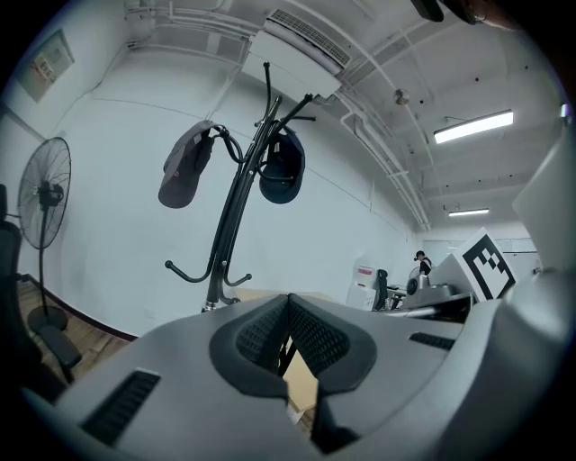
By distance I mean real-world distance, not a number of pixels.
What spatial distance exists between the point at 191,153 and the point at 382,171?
11.571 ft

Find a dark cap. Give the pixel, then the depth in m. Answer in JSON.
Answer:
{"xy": [281, 166], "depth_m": 0.455}

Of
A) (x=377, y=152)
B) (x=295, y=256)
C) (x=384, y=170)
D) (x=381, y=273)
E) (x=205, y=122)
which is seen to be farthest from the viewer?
(x=381, y=273)

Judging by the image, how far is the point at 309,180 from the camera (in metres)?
1.584

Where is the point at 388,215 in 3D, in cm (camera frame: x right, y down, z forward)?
(225.9, -31.4, 267.2)

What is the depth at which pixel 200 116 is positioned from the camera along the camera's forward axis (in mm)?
968

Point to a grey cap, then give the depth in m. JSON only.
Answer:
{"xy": [184, 166], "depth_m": 0.353}

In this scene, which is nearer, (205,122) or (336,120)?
(205,122)

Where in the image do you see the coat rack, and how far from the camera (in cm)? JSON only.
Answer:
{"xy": [236, 212], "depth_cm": 34.3}

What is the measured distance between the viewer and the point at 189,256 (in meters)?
0.943

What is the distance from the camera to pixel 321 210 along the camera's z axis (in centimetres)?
165.5

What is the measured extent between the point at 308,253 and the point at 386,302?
2.084 m

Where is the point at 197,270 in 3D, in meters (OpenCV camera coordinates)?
(-0.744, 0.337, 0.968)

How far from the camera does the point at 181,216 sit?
3.028 ft

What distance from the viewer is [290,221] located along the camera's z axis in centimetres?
142.3

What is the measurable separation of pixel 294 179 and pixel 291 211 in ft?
3.441

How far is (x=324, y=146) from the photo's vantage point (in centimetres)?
175.2

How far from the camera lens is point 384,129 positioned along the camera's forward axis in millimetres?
1677

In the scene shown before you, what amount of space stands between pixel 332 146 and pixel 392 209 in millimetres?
2262

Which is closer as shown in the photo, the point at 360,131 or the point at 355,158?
the point at 360,131
